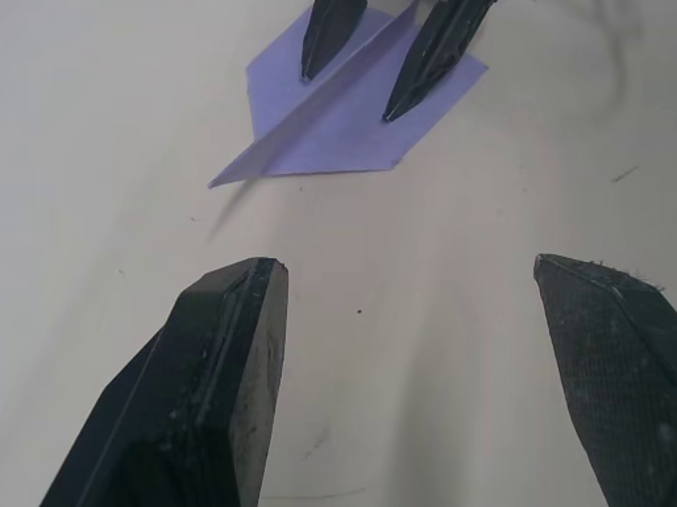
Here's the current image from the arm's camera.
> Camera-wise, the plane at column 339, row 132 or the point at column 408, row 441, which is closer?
It's the point at column 408, row 441.
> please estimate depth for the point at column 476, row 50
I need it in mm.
I'd say 240 millimetres.
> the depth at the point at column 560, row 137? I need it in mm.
Close to 218 millimetres.
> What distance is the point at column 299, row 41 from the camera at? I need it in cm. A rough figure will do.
I'd estimate 25 centimetres.
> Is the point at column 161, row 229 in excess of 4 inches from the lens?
Yes.
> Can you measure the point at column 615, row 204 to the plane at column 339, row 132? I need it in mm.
I get 119 millimetres.
